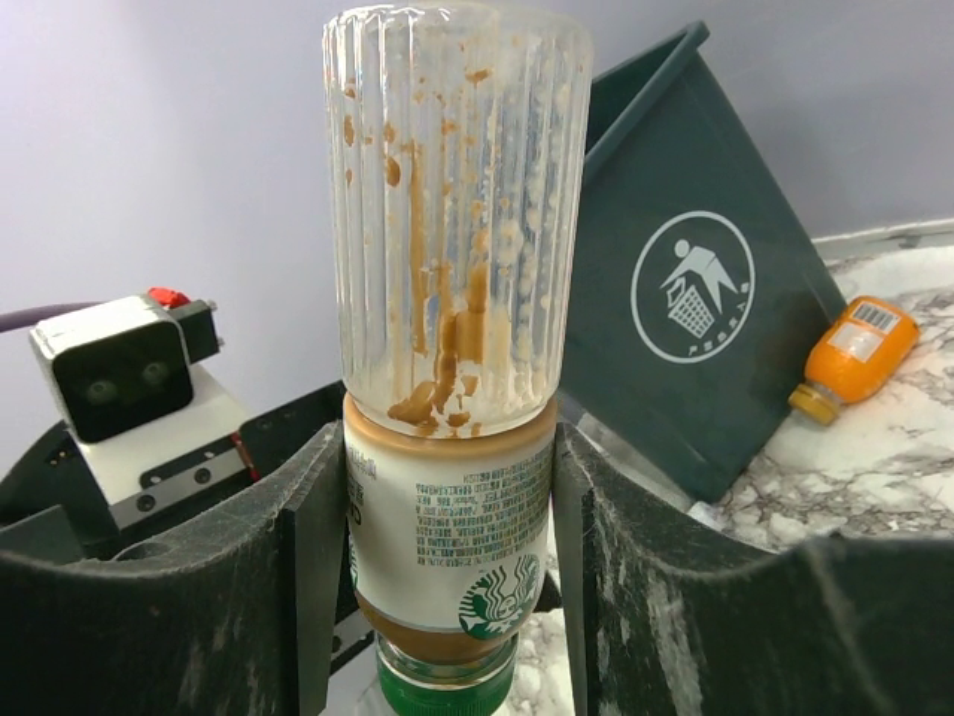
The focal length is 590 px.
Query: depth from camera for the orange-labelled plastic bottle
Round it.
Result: 51 cm
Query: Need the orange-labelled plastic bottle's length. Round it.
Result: 12 cm
